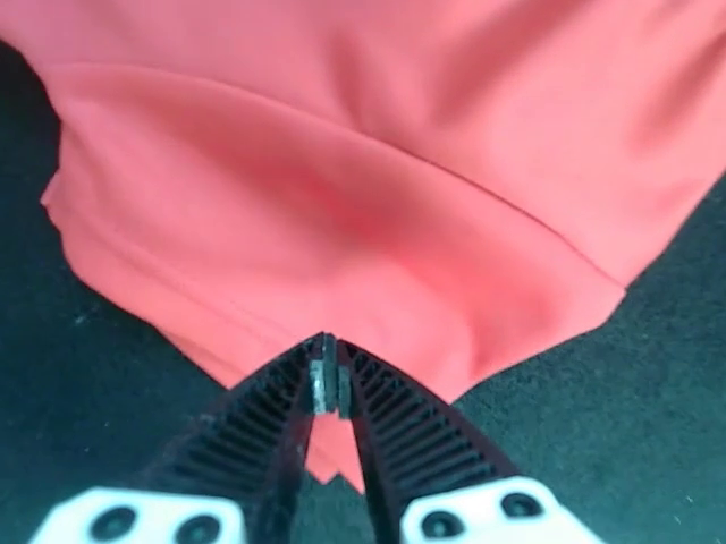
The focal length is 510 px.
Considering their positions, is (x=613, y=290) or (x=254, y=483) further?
(x=613, y=290)

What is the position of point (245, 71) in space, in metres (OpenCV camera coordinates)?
(-0.035, -0.052, 0.134)

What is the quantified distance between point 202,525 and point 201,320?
0.256 feet

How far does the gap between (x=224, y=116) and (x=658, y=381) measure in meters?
0.151

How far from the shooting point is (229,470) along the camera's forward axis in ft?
0.286

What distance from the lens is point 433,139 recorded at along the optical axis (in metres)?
0.135

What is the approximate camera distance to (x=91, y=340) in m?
0.155

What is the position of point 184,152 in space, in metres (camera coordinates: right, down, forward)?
(-0.052, -0.032, 0.138)

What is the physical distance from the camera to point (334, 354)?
127mm

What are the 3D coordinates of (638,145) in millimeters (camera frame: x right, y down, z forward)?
(74, -36, 146)

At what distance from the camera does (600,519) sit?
17.2cm

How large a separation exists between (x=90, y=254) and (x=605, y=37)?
6.04 inches

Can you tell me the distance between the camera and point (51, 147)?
0.144 m

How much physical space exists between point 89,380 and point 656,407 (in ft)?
0.581

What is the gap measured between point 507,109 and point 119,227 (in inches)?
4.33

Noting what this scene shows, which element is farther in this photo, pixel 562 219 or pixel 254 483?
pixel 562 219

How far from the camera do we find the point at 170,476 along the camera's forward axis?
83 millimetres

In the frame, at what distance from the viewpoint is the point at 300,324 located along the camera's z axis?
14.6 centimetres

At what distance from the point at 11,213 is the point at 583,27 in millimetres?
168

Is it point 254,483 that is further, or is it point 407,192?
point 407,192

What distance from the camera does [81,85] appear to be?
13.2 cm
